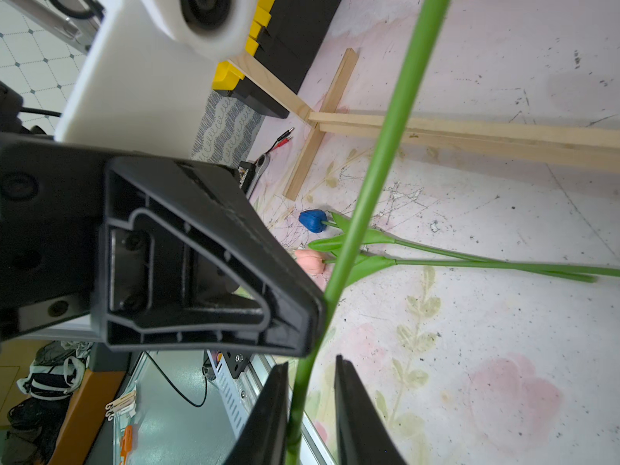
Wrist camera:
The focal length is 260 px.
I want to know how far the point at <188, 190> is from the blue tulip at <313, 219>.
30 cm.

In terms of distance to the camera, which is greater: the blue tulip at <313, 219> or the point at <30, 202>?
The blue tulip at <313, 219>.

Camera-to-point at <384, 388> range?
28 cm.

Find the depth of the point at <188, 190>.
9 cm.

